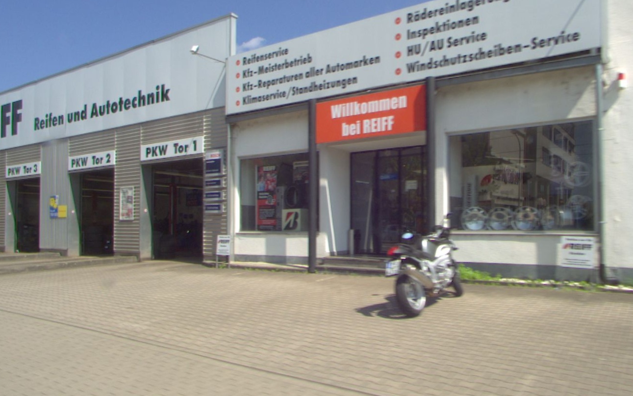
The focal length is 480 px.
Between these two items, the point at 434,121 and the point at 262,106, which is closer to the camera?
the point at 434,121

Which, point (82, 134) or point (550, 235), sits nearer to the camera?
point (550, 235)

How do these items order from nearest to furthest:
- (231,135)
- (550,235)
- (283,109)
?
(550,235) < (283,109) < (231,135)

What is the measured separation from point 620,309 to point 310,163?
8.37m

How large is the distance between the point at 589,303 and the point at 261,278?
6312 mm

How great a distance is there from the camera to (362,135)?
34.6 ft

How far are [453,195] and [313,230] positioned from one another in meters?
3.27

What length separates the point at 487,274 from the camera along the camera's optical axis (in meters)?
8.91

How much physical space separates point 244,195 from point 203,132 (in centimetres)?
222

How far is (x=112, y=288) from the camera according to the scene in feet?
31.9

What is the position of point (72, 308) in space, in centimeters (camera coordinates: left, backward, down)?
(379, -774, 167)

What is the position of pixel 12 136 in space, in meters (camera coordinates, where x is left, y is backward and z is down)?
(12.85, -21.47, -2.49)

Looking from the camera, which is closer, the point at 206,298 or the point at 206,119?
the point at 206,298

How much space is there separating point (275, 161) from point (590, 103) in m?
8.93

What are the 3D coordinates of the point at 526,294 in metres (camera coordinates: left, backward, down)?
(-3.43, -7.61, 1.51)

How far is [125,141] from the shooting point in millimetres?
16610

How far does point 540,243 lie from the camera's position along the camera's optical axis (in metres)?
8.60

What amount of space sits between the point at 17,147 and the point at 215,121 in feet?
40.1

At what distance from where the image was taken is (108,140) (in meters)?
17.2

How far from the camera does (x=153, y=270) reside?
41.1 ft

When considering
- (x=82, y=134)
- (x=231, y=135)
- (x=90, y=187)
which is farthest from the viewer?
(x=90, y=187)

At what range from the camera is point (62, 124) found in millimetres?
19005

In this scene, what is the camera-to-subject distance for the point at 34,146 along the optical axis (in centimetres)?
2034
